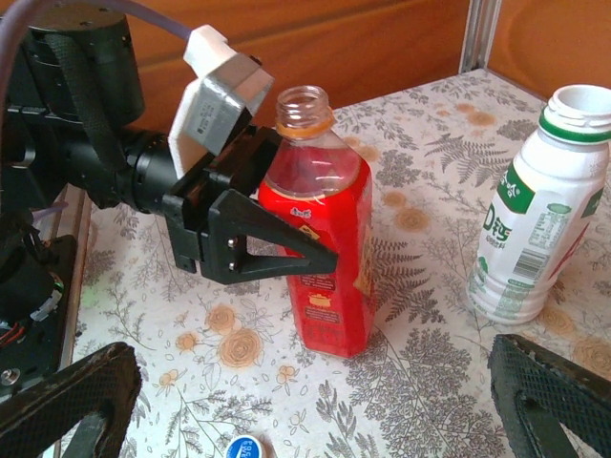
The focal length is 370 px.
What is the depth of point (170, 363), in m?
0.345
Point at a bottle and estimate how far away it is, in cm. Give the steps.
Location: (546, 199)
Opposite edges: (501, 178), (588, 224)
Size in the image = sqrt((588 - 501)^2 + (224 - 178)^2) = 98 px
Physical size: about 6.3 cm
Distance = focal length * physical size / size in the image = 370 * 6.3 / 98 = 23.8 cm
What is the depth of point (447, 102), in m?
0.616
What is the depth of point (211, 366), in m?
0.337
